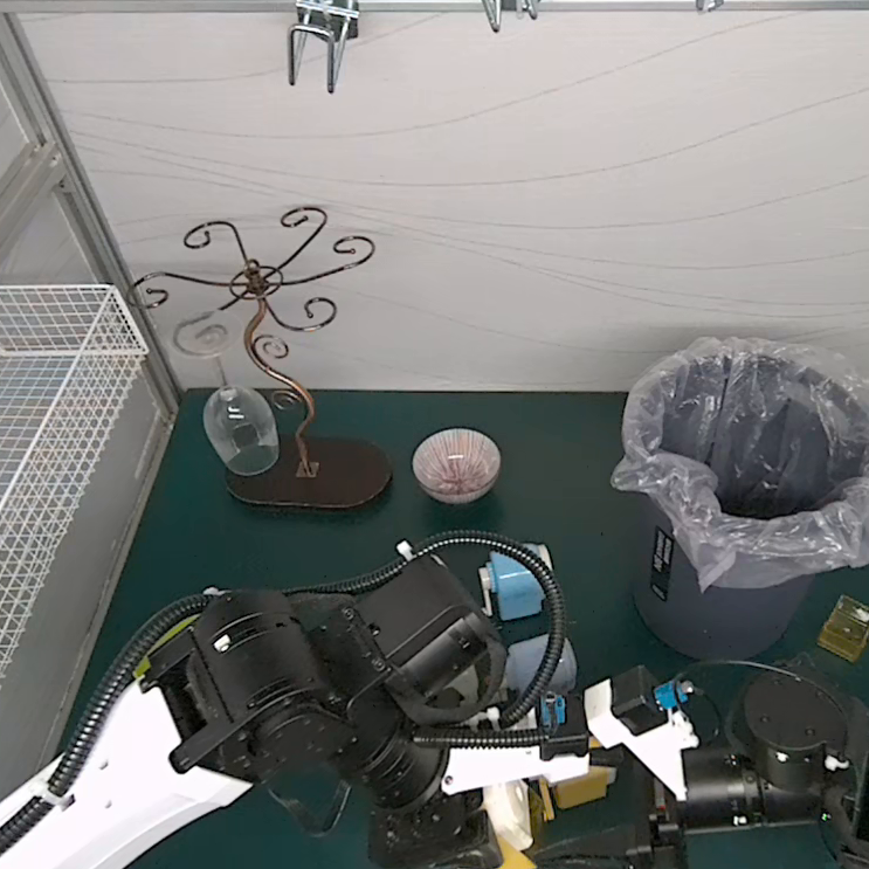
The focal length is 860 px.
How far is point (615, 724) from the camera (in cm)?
54.4
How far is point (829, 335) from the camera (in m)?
1.193
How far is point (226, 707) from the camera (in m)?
0.391
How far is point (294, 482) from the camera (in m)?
1.119
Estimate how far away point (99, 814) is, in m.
0.388
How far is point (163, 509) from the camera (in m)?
1.119
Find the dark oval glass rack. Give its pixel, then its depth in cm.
(350, 475), 113.3 cm
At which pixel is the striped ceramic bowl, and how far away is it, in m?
(455, 464), 1.135 m
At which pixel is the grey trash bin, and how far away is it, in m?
(746, 622), 0.984 m
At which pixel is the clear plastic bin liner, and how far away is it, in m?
(757, 456), 0.973 m
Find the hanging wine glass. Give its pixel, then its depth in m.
(240, 428), 0.914 m
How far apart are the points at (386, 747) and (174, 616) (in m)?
0.137
